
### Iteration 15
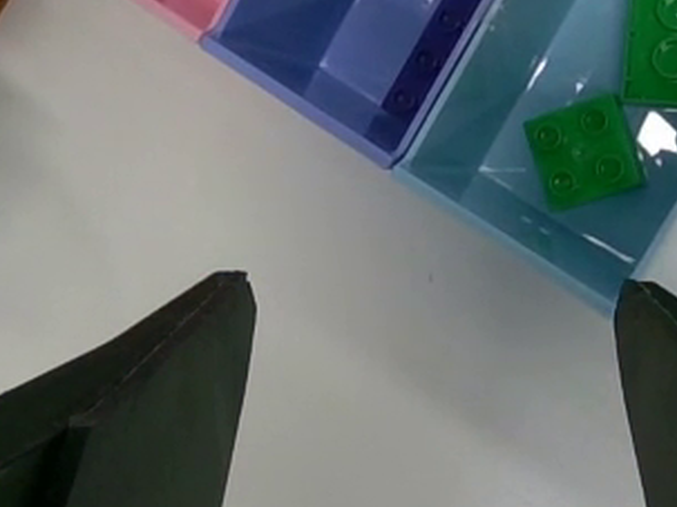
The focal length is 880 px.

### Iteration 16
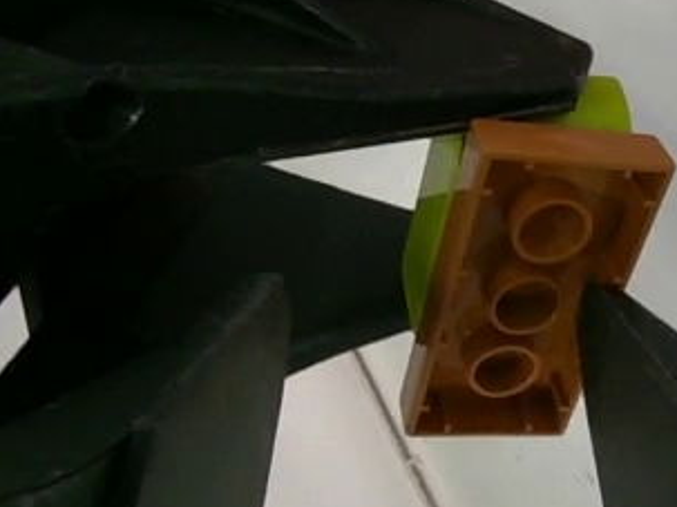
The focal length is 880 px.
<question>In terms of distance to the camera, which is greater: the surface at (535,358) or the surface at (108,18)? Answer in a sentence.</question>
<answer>Of the surface at (535,358) and the surface at (108,18), the more distant from the viewpoint is the surface at (535,358).</answer>
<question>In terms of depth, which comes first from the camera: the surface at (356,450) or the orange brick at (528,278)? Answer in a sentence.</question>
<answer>The surface at (356,450) and the orange brick at (528,278) differ in depth, and the closer of them is the orange brick at (528,278).</answer>
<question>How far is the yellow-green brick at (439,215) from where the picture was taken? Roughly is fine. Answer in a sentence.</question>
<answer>The yellow-green brick at (439,215) is at a depth of 15 centimeters.</answer>
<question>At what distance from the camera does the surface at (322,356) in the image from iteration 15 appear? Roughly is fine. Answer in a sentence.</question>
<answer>In camera coordinates, the surface at (322,356) in the image from iteration 15 has a depth of 34 centimeters.</answer>
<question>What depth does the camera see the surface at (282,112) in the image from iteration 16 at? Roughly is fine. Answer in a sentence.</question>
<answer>The surface at (282,112) in the image from iteration 16 has a depth from the camera of 12 centimeters.</answer>
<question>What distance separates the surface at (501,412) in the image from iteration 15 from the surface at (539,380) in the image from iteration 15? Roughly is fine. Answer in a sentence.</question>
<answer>In the real scene, the surface at (501,412) in the image from iteration 15 and the surface at (539,380) in the image from iteration 15 are separated by 2 centimeters, point to point.</answer>
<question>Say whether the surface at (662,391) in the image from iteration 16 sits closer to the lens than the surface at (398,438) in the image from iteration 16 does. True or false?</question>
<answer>true</answer>
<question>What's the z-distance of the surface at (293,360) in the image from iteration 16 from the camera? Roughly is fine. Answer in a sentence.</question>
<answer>The distance between the lens and the surface at (293,360) in the image from iteration 16 is 17 centimeters.</answer>
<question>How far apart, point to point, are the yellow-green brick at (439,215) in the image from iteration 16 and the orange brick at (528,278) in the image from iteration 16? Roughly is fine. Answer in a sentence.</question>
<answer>The yellow-green brick at (439,215) in the image from iteration 16 and the orange brick at (528,278) in the image from iteration 16 sit about 2 centimeters from each other.</answer>
